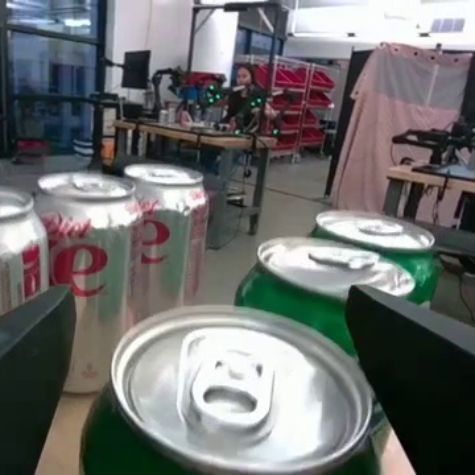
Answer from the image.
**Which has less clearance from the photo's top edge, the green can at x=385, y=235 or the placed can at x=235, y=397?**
the green can

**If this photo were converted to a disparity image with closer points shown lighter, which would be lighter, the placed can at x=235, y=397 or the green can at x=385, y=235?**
the placed can

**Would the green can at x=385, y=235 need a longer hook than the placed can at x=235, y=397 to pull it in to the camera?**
yes

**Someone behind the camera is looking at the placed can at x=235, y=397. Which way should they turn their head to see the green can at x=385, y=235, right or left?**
right

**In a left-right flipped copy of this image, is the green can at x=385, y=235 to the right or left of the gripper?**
left

